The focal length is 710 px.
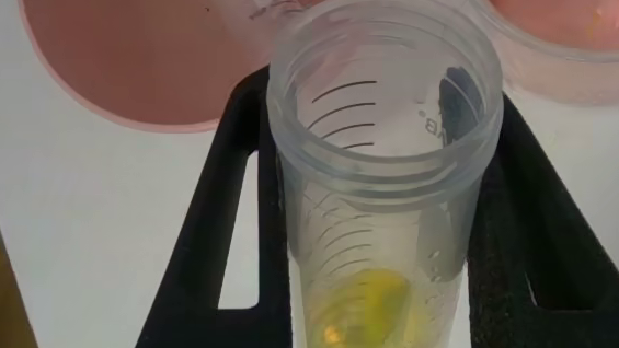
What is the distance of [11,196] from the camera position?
364 millimetres

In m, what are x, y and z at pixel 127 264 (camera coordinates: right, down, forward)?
(-0.087, 0.043, 0.342)

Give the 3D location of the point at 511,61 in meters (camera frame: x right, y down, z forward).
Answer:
(0.082, -0.046, 0.287)

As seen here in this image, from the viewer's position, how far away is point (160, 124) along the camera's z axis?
259 mm

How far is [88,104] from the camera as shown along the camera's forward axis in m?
0.258

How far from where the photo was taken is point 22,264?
361mm

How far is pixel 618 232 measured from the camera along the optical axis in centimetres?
27.5

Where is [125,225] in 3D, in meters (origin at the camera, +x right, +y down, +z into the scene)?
(-0.089, 0.025, 0.343)

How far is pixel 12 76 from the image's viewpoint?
367 millimetres

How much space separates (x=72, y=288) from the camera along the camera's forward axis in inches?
13.81

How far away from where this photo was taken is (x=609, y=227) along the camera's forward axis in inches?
10.88

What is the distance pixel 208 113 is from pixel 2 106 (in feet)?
0.485

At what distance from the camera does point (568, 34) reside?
0.280 m
